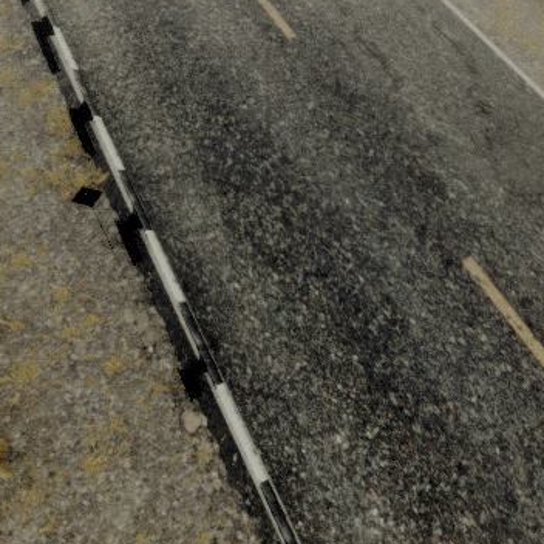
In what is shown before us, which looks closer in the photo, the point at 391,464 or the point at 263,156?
the point at 391,464

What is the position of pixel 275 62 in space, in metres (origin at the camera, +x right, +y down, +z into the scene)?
(0.12, -3.55, 8.51)

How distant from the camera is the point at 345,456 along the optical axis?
206 inches

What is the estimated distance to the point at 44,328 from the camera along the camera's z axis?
6288 millimetres

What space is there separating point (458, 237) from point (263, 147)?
316 cm

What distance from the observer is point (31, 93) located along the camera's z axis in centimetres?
824

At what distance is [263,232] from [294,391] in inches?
87.7

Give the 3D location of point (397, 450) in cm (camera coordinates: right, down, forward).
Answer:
(140, 195, 524)

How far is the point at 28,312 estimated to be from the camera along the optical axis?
21.0 feet

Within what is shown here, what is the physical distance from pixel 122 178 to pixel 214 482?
365cm

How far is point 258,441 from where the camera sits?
5387mm

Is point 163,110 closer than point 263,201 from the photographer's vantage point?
No

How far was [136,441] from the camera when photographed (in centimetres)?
558

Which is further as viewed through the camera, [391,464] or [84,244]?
[84,244]

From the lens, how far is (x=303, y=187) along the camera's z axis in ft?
23.3

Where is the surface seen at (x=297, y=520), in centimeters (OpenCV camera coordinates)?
(28, 251, 497)

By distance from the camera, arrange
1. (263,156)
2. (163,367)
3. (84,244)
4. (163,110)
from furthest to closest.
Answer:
(163,110), (263,156), (84,244), (163,367)

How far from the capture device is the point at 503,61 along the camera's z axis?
8.91 meters

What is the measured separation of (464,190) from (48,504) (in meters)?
6.48

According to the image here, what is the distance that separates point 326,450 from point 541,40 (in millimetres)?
9192

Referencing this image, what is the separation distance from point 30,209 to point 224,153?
2.74 metres

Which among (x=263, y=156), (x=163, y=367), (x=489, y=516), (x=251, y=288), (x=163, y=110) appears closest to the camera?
(x=489, y=516)

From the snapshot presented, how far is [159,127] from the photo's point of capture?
25.5 feet
